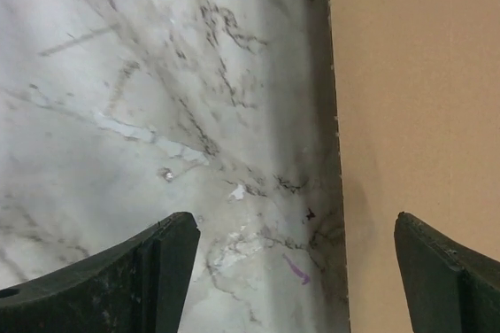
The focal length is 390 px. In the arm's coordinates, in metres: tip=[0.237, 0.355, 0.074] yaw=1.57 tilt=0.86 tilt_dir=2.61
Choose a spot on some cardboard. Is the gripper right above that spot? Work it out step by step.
Cardboard: pixel (486, 44)
Spot straight below the gripper: (239, 192)
Offset right in the image ≈ 0.104 m
Offset up in the image ≈ 0.073 m
Image right, in the arm's axes = (cos(yaw), sin(yaw)) = (cos(1.57), sin(1.57)) = (0.001, 1.000)
Image up, in the arm's axes = (-sin(yaw), cos(yaw)) = (-1.000, 0.001)
Move = offset right · image right + offset up · image up = 0.104 · (0.001, 1.000) + 0.073 · (-1.000, 0.001) = (-0.073, 0.104) m
New position = tip + move = (0.237, 0.355) + (-0.073, 0.104) = (0.164, 0.459) m
Distance to move = √((-0.073)² + 0.104²) = 0.127 m
Lined up (within 0.02 m)? 0.127 ≥ 0.02, so no
